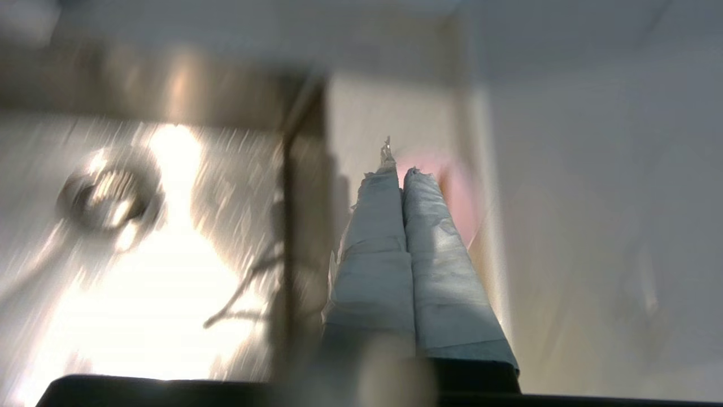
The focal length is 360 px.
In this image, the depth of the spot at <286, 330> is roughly 55.7 cm.
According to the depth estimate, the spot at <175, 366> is 50.1 cm from the camera.
